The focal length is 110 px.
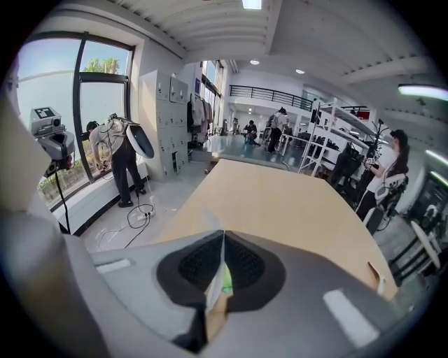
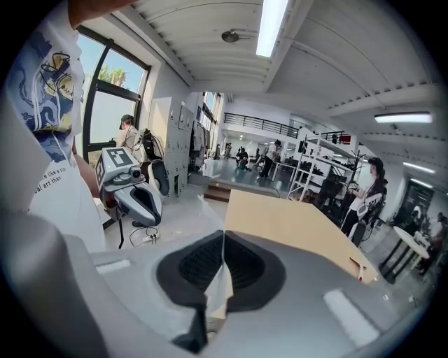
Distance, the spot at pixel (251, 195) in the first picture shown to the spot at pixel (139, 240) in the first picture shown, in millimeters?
~1233 mm
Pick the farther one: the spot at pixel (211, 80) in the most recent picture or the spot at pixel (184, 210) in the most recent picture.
the spot at pixel (211, 80) in the most recent picture
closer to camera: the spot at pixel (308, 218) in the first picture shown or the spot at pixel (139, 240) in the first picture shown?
the spot at pixel (308, 218) in the first picture shown
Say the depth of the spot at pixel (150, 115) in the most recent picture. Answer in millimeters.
~1376 mm
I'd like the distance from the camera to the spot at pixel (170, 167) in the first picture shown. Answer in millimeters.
~1859 mm
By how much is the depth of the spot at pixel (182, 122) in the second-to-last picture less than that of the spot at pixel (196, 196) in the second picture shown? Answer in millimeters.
477 mm
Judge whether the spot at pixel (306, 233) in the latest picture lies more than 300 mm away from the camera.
yes
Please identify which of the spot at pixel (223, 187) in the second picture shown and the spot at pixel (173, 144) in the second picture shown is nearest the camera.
the spot at pixel (173, 144) in the second picture shown
